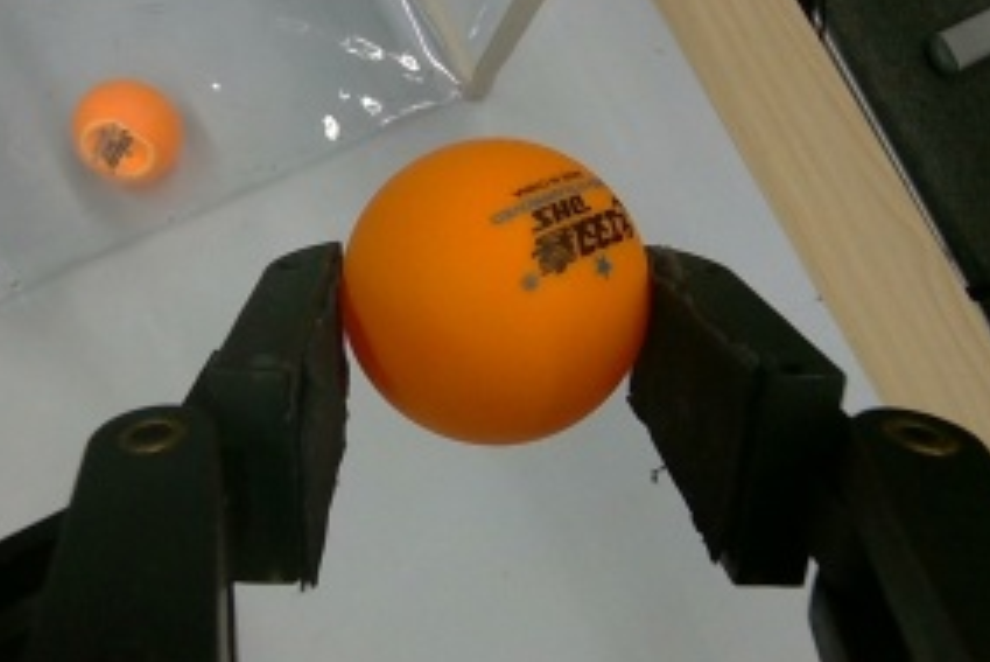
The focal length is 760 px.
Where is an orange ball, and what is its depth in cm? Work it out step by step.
Pixel: (127, 120)
Endpoints: (75, 131), (180, 131)
Apparent span = 180 - 75 = 105 px
Physical span ≈ 3.7 cm
Distance = focal length × physical span / apparent span = 760 × 3.7 / 105 = 26.8 cm
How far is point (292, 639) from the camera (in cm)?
29.2
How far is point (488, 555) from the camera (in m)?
0.312
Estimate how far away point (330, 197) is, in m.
0.327
